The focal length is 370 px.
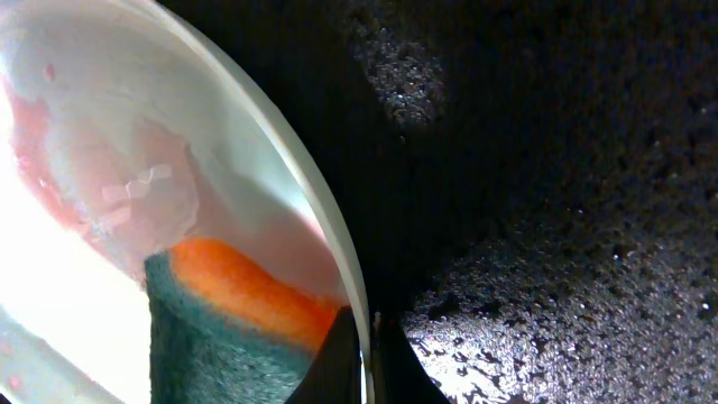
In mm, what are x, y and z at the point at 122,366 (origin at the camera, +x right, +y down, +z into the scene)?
(-93, 67, 145)

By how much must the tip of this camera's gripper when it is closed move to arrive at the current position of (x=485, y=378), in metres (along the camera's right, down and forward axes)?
(0.034, 0.012, 0.000)

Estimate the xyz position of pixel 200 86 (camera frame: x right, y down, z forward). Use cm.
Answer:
(-3.7, -2.7, 8.6)

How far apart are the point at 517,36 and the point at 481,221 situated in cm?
3.7

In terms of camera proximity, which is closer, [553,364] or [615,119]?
[615,119]

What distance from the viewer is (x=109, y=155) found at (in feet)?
0.348

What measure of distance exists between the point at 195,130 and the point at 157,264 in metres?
0.050

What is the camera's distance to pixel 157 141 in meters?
0.098

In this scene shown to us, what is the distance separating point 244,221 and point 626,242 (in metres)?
0.087

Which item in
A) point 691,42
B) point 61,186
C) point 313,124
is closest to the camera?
point 691,42

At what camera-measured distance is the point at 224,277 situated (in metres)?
0.106

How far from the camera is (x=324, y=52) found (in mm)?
78

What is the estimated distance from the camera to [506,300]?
85 mm

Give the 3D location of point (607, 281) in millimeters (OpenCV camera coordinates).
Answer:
(53, 17, 75)

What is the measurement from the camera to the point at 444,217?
3.25 inches

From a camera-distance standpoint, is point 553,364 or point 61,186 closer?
point 553,364

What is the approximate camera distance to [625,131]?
0.213 feet

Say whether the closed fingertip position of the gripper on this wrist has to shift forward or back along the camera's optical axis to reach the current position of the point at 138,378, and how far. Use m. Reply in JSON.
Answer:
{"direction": "forward", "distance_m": 0.051}

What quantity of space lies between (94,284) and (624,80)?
167mm

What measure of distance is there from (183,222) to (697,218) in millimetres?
120

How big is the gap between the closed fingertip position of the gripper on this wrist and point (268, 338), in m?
0.026

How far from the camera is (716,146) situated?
61 millimetres

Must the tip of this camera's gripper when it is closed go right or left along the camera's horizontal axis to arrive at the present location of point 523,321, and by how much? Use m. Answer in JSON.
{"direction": "right", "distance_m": 0.040}

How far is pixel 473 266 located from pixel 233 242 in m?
0.064

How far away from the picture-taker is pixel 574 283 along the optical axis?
0.078 meters

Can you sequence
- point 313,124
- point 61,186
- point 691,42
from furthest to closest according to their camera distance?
point 61,186
point 313,124
point 691,42
